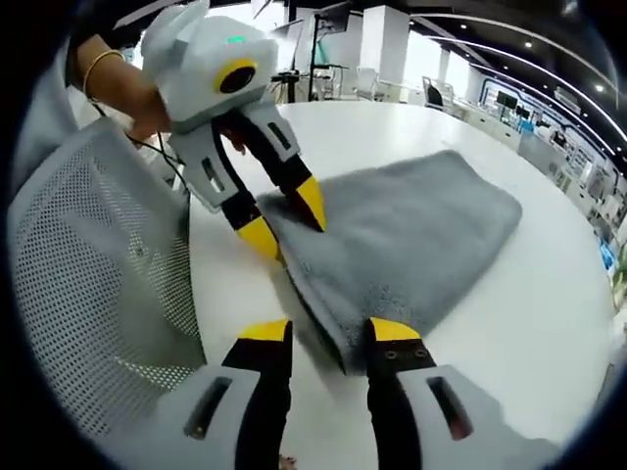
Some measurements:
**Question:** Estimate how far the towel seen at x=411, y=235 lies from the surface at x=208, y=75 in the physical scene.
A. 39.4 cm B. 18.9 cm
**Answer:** B. 18.9 cm

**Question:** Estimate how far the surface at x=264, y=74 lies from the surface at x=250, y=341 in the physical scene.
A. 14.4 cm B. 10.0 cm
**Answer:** A. 14.4 cm

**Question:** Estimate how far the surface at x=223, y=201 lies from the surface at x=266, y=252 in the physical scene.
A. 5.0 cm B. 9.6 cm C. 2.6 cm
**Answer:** A. 5.0 cm

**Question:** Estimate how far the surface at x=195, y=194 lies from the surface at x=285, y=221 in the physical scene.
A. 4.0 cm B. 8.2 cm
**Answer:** B. 8.2 cm

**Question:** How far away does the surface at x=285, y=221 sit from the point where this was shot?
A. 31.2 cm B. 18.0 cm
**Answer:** B. 18.0 cm

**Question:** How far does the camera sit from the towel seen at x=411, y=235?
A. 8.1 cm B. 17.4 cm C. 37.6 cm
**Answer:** B. 17.4 cm

